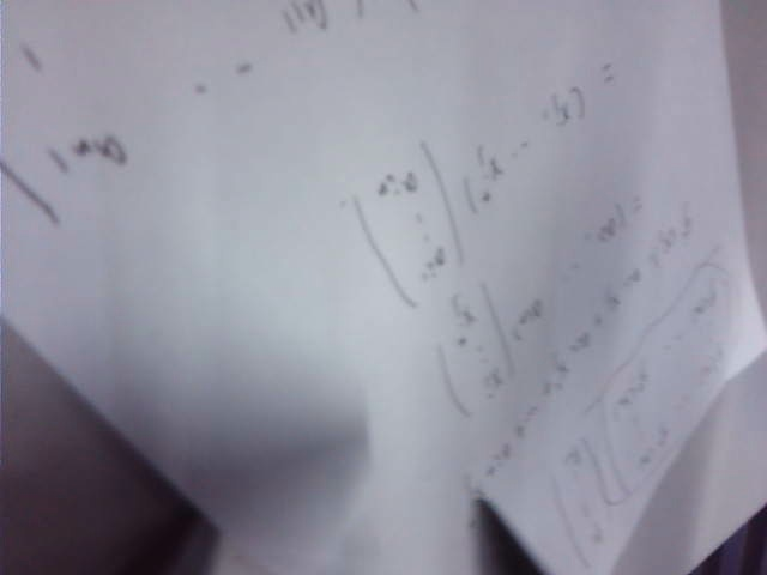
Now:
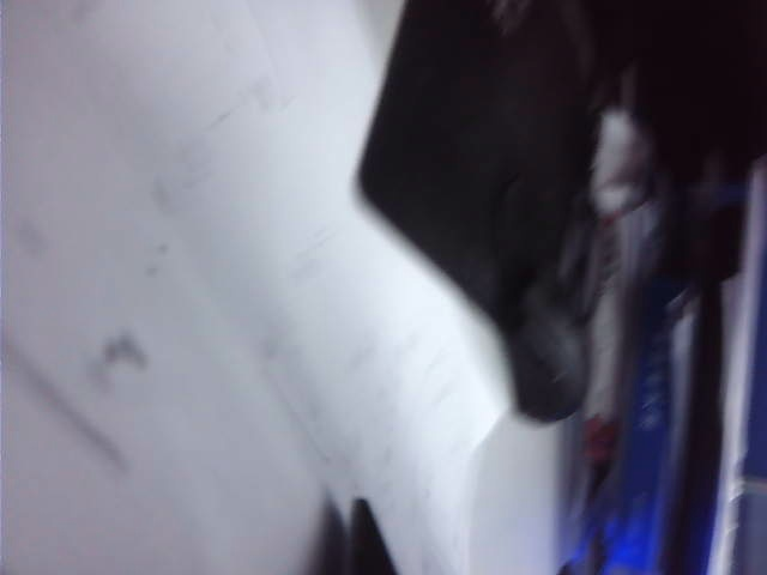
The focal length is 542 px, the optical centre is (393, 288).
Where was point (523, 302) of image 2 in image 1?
out of view
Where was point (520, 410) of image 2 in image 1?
out of view
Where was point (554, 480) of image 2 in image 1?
out of view
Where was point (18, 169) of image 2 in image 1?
out of view
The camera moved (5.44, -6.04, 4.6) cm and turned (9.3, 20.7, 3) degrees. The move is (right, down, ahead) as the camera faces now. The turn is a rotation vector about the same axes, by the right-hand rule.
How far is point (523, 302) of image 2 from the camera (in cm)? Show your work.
Same point in image 1: out of view, so can't triangulate
Estimated depth ≈ 30.7 cm
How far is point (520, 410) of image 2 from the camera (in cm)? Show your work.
Same point in image 1: out of view, so can't triangulate
Estimated depth ≈ 33.7 cm
